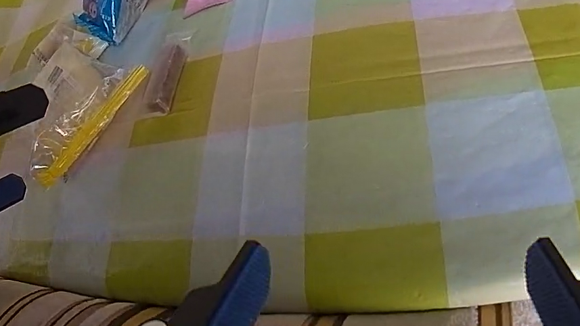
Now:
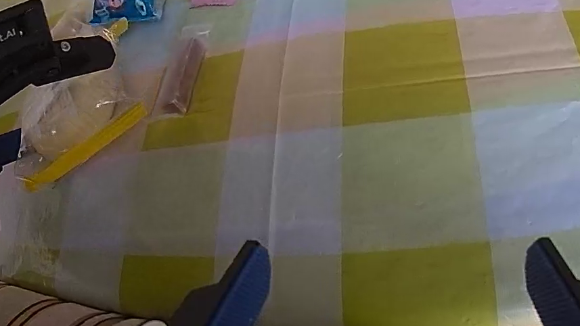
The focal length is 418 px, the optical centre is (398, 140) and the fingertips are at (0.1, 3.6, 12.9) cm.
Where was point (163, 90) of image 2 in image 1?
[148, 92]
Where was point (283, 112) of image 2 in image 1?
[255, 109]
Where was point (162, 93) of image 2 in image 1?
[147, 94]
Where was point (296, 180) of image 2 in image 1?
[265, 170]
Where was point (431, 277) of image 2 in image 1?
[385, 256]
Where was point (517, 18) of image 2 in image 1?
[472, 18]
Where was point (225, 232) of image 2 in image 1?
[202, 219]
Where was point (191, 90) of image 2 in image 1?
[174, 91]
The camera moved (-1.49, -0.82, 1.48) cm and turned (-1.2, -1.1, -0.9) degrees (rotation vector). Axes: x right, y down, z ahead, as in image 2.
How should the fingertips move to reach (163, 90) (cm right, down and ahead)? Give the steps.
In image 1: (148, 92)
Lens distortion: too large to triangulate
Depth ≈ 19.7 cm
Right of the camera ≈ -12.6 cm
Down from the camera ≈ -2.7 cm
Offset = (right, down, depth) − fingertips = (-12.6, -2.7, 19.7) − (0.1, 3.6, 12.9) = (-12.7, -6.3, 6.8) cm
Would closing now pinch that exact spot? no
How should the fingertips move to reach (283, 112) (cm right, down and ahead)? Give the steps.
In image 1: (255, 109)
Lens distortion: too large to triangulate
Depth ≈ 19.1 cm
Right of the camera = (x − centre x) × depth / focal length = (283 − 398) × 19.1 / 418 = -5.3 cm
Down from the camera = (y − centre y) × depth / focal length = (112 − 140) × 19.1 / 418 = -1.3 cm
Offset = (right, down, depth) − fingertips = (-5.3, -1.3, 19.1) − (0.1, 3.6, 12.9) = (-5.4, -4.9, 6.2) cm
Would closing now pinch that exact spot? no
